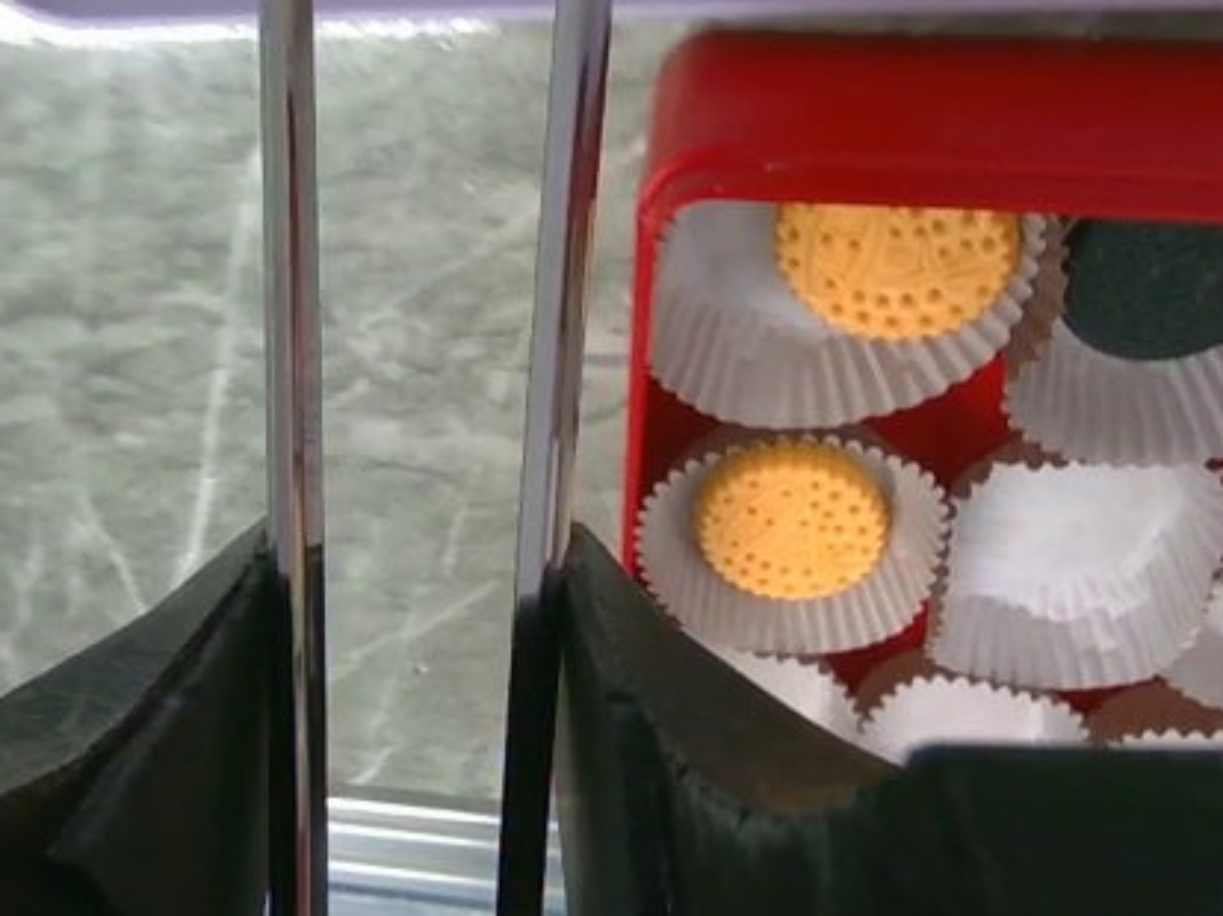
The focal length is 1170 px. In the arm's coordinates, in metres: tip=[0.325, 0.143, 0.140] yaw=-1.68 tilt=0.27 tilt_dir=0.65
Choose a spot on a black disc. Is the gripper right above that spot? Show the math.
Black disc: pixel (1159, 288)
Spot straight below the gripper: (558, 102)
Offset right in the picture ≈ 0.126 m
Offset up in the picture ≈ -0.023 m
Picture right, in the arm's axes = (cos(yaw), sin(yaw)) = (cos(-1.68), sin(-1.68)) = (-0.109, -0.994)
Picture up, in the arm's axes = (-sin(yaw), cos(yaw)) = (0.994, -0.109)
Move = offset right × picture right + offset up × picture up = 0.126 × (-0.109, -0.994) + (-0.023) × (0.994, -0.109) = (-0.037, -0.123) m
New position = tip + move = (0.325, 0.143) + (-0.037, -0.123) = (0.288, 0.020) m
Length of the move = √((-0.037)² + (-0.123)²) = 0.128 m
Lined up (within 0.02 m)? 0.128 ≥ 0.02, so no
